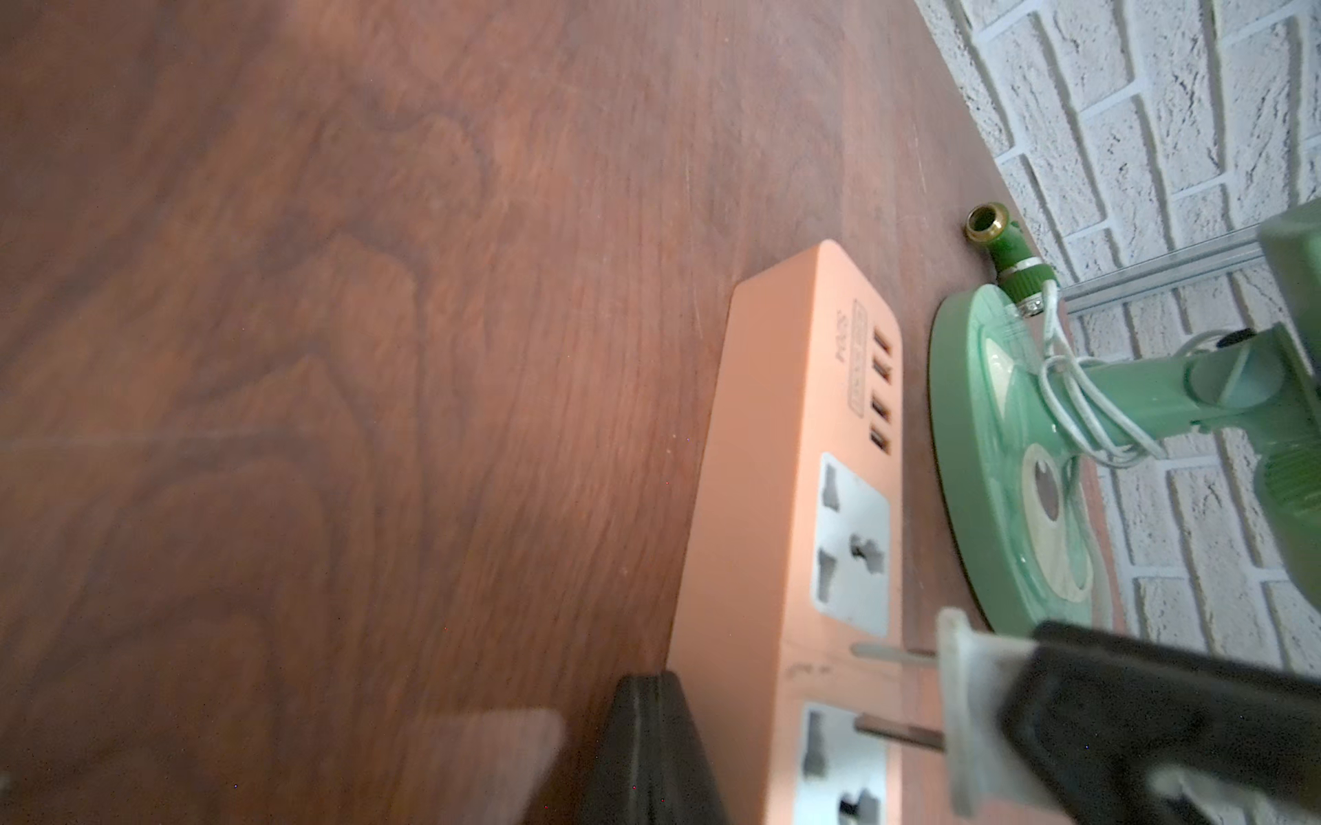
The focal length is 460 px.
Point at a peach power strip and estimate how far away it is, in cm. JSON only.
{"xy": [795, 542], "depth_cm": 9.2}
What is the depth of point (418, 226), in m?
0.085
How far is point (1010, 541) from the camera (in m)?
0.212
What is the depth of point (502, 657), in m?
0.081
